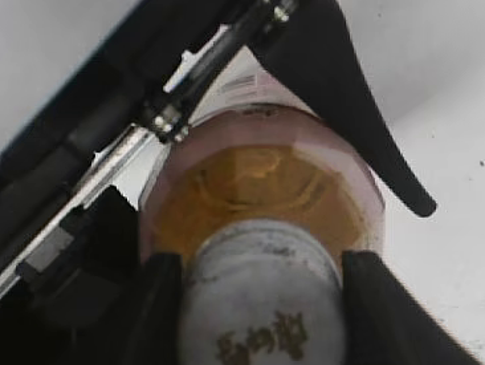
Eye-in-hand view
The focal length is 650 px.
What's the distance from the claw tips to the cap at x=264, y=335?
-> 0.7 inches
